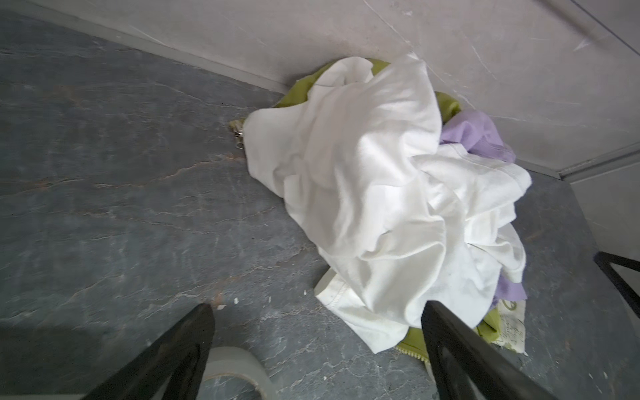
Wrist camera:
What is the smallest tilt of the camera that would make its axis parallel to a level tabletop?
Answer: 60°
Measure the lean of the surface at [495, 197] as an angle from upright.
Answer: 71°
